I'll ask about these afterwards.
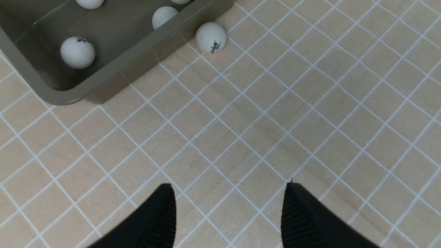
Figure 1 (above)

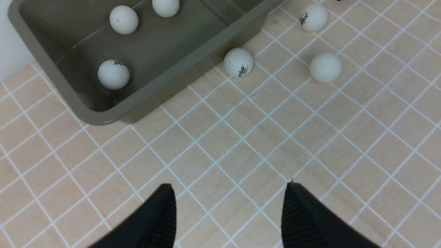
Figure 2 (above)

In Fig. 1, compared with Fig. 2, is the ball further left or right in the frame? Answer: Left.
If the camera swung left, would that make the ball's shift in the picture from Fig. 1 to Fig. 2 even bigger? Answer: Yes.
